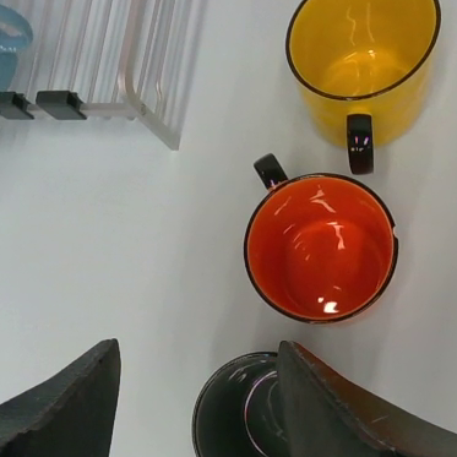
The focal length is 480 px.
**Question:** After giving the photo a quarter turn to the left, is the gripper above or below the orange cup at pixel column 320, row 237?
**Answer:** below

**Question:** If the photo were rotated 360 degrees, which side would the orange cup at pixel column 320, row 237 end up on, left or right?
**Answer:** right

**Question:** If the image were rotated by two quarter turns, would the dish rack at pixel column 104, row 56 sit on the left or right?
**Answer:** right

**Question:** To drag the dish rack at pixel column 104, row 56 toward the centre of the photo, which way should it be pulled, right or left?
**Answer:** right

